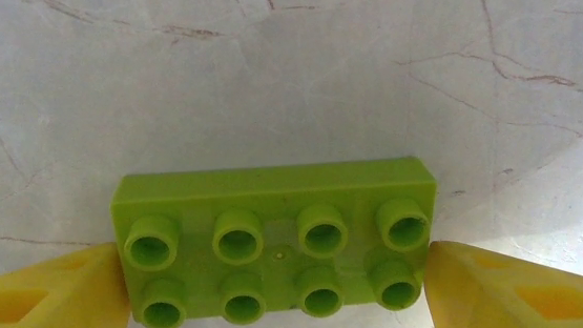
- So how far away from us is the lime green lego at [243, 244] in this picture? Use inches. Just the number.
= 3.2
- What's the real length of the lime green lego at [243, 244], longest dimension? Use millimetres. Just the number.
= 60
